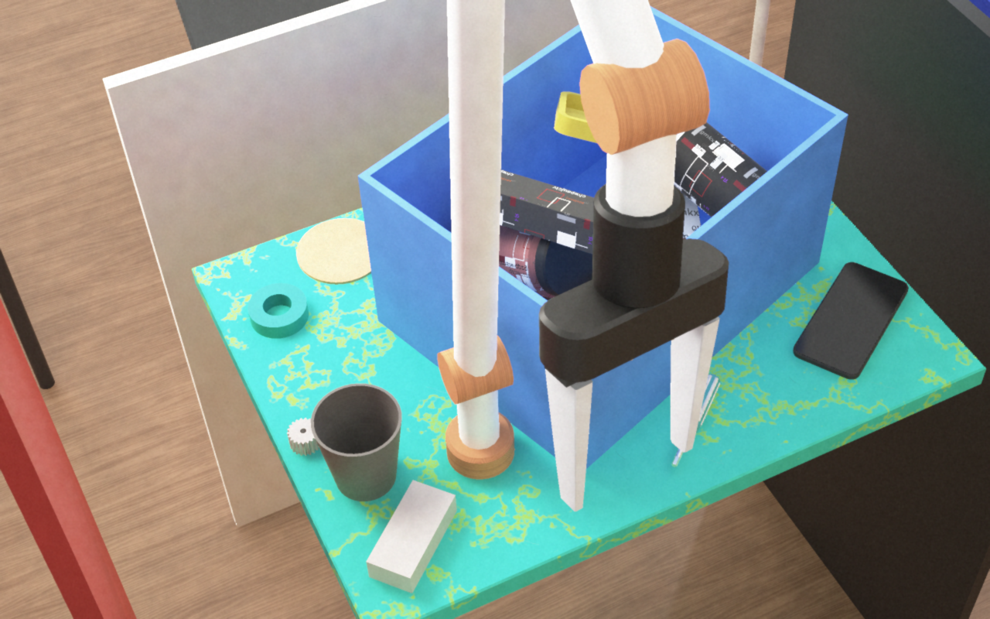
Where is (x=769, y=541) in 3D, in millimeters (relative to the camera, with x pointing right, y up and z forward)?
(448, -378, 2416)

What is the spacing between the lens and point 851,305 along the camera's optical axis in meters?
1.614

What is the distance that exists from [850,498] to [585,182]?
75.7 centimetres

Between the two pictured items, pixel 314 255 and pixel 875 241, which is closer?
pixel 314 255

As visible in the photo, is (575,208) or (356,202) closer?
(575,208)

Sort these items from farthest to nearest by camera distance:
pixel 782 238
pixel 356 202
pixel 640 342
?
pixel 356 202, pixel 782 238, pixel 640 342

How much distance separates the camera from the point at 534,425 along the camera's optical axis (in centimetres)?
149.6

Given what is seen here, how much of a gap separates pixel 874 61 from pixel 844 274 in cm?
28.0

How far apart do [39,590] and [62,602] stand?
4.8 cm

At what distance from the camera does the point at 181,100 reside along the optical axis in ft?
5.941

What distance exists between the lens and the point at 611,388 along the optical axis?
4.696 ft

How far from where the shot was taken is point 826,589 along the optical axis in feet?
7.723

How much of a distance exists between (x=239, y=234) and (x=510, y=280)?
2.430ft

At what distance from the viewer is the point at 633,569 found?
7.838 ft

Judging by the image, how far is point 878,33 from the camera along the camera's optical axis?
171.9 centimetres

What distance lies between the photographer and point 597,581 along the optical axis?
2.376 meters

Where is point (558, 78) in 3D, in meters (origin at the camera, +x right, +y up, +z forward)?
(0.069, 0.253, 1.622)

